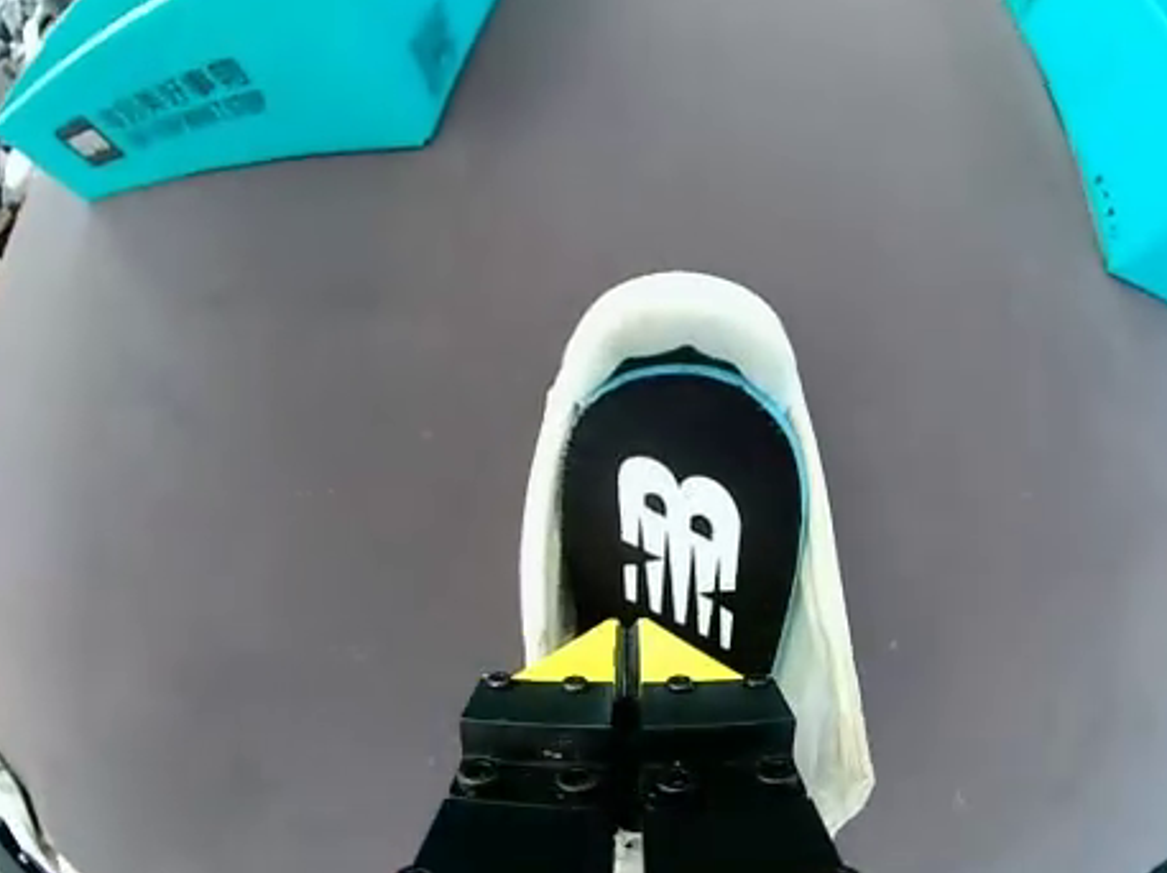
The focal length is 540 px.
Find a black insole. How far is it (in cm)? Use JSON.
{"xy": [680, 514], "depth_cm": 12.0}
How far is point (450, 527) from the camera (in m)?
0.207
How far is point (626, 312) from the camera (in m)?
0.109
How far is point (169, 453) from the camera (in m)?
0.211
